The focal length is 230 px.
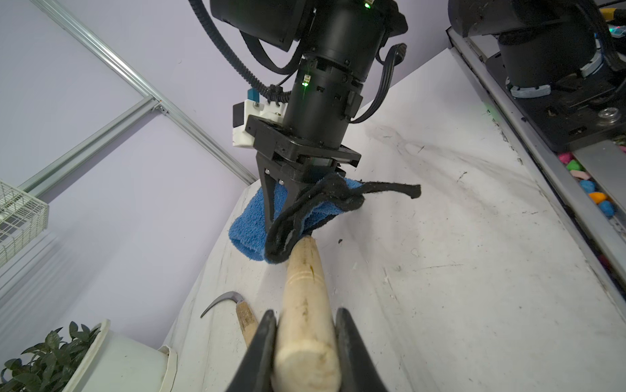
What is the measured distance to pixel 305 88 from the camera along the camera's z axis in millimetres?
177

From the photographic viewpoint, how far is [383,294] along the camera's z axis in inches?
9.21

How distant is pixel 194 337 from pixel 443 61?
685 millimetres

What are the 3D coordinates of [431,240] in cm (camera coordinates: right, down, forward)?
(12.0, 4.2, 23.3)

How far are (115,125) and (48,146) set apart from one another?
0.141 m

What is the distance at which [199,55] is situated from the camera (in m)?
0.616

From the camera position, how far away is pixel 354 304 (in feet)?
0.818

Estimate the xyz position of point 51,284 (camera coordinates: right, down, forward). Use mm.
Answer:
(-525, 165, 448)

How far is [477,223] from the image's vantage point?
0.213 metres

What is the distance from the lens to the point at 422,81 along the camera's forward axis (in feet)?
1.429

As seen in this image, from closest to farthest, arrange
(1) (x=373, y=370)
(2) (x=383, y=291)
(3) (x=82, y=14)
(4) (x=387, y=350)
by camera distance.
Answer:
(1) (x=373, y=370) → (4) (x=387, y=350) → (2) (x=383, y=291) → (3) (x=82, y=14)

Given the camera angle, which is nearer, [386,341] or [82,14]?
[386,341]

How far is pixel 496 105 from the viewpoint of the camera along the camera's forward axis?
288mm

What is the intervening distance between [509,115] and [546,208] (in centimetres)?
12.8

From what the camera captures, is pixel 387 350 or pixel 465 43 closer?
pixel 387 350

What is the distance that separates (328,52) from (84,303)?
0.660 meters

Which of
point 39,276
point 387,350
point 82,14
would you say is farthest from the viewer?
point 82,14

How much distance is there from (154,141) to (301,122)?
700 mm

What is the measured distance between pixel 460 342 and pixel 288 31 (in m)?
0.245

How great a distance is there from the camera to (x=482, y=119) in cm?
28.3

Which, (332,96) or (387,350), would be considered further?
(387,350)

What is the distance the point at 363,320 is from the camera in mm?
231

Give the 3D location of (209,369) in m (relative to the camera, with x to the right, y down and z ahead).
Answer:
(-0.162, 0.253, 0.355)
